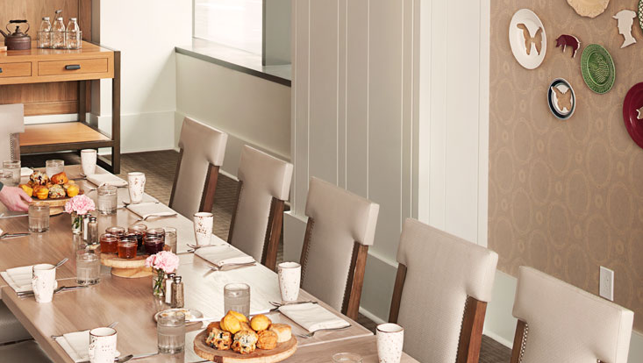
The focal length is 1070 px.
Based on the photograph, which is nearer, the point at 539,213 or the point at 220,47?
the point at 539,213

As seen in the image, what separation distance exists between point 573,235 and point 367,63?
3.91 feet

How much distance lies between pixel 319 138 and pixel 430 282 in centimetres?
221

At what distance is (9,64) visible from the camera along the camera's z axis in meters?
7.13

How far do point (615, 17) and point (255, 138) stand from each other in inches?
153

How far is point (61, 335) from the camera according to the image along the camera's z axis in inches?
104

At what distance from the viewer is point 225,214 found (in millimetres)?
6638

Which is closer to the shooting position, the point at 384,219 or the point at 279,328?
the point at 279,328

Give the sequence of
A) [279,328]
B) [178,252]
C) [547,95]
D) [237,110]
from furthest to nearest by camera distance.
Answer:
[237,110] > [547,95] > [178,252] > [279,328]

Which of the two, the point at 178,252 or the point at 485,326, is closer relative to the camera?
the point at 178,252

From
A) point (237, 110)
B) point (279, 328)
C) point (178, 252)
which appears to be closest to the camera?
point (279, 328)

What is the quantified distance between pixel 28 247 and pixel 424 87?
1.82 m

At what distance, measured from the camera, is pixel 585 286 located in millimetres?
4203

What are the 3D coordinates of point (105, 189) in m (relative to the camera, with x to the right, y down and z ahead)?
(-0.79, 0.03, 3.89)

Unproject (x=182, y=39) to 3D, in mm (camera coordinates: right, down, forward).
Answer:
(-1080, -1113, 8308)

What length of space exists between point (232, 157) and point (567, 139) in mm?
3834

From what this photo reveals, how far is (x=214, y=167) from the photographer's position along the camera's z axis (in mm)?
4468

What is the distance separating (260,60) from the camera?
305 inches

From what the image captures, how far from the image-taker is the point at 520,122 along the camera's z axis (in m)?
4.41

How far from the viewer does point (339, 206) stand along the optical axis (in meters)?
3.55

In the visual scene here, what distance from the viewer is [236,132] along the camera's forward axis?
7668mm

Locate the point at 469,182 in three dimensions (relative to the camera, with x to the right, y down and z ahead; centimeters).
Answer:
(63, 1, 465)

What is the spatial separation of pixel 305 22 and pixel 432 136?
1.06 meters
